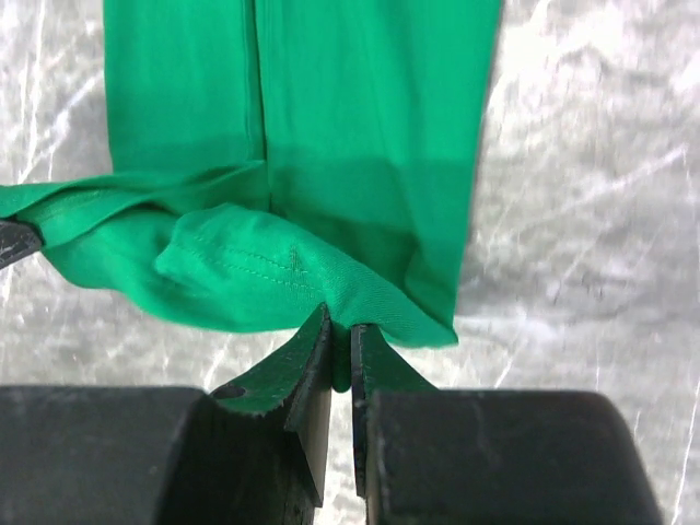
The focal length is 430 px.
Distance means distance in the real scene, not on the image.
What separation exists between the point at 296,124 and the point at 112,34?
0.451 feet

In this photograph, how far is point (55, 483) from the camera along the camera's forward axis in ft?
0.097

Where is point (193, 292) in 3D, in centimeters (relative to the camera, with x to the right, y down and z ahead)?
(-7.3, 1.4, 19.0)

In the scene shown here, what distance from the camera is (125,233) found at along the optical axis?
0.653ft

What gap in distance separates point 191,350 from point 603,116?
11.10 inches

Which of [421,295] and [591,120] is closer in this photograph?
[591,120]

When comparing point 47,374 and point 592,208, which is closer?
point 592,208

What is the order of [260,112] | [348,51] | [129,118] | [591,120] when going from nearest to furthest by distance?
1. [591,120]
2. [348,51]
3. [260,112]
4. [129,118]

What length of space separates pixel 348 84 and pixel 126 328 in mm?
238

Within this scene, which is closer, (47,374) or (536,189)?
(536,189)

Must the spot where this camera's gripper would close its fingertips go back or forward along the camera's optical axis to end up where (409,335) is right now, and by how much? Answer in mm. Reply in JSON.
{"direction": "forward", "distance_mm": 22}

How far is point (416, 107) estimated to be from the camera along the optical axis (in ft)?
0.694

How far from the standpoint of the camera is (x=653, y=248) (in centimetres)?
19.7

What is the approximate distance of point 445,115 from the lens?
210 mm

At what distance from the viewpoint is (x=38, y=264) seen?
33.2 cm

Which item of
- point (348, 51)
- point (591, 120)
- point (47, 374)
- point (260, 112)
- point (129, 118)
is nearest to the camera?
point (591, 120)

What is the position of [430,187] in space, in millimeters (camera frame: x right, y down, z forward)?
(36, -37, 218)

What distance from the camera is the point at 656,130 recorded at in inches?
7.37

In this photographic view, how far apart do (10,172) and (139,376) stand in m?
0.183

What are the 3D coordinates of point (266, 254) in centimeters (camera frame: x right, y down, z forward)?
(-3.8, -0.3, 17.5)

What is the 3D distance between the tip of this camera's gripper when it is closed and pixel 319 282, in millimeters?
26

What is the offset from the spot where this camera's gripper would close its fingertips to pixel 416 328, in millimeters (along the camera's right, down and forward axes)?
(28, 9, 22)

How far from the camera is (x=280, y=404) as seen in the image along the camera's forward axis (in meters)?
0.063

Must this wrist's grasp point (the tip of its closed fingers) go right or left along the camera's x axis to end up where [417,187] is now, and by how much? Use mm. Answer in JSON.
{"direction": "right", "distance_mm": 35}

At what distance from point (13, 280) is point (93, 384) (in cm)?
10.8

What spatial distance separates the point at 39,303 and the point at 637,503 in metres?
0.417

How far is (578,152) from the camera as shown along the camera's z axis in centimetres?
19.9
